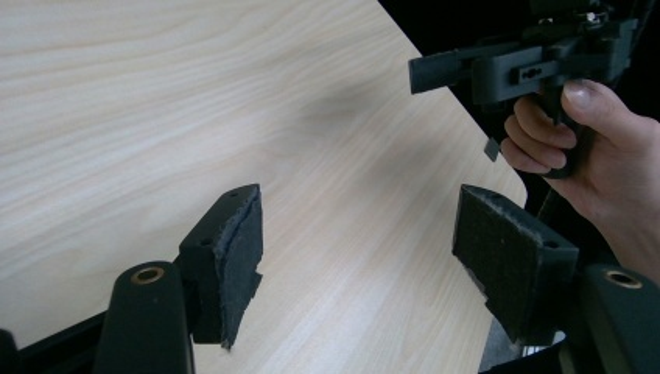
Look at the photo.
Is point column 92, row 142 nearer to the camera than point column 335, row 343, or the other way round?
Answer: point column 92, row 142
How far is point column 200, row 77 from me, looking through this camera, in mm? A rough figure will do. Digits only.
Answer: 249
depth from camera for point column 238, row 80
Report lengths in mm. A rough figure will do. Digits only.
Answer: 269
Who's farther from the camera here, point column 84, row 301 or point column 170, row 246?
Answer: point column 170, row 246
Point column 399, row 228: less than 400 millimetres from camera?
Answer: Yep
